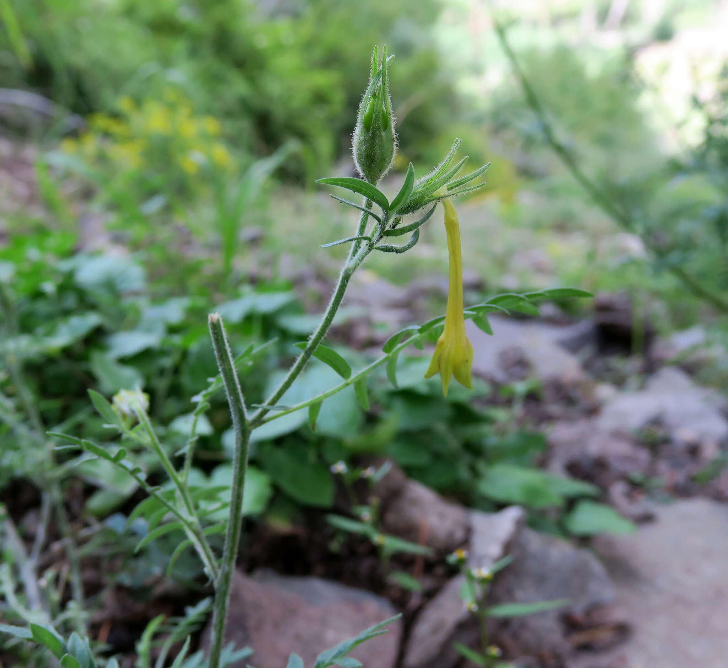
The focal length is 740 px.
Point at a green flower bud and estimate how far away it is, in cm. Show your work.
Pixel: (375, 125)
Edges: (372, 182), (385, 47)
Apparent size = √((385 − 372)² + (182 − 47)²) = 136 px
Physical size ≈ 3.3 cm
Distance = focal length × physical size ÷ apparent size = 740 × 3.3 ÷ 136 = 18.0 cm
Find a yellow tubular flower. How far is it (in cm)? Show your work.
Pixel: (455, 320)
Edges: (446, 395), (449, 199)
Apparent size = √((449 − 446)² + (395 − 199)²) = 196 px
Physical size ≈ 4.8 cm
Distance = focal length × physical size ÷ apparent size = 740 × 4.8 ÷ 196 = 18.1 cm
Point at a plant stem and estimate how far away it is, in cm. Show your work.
Pixel: (327, 315)
Edges: (255, 427), (370, 202)
Apparent size = √((370 − 255)² + (427 − 202)²) = 253 px
Physical size ≈ 6.1 cm
Distance = focal length × physical size ÷ apparent size = 740 × 6.1 ÷ 253 = 17.8 cm
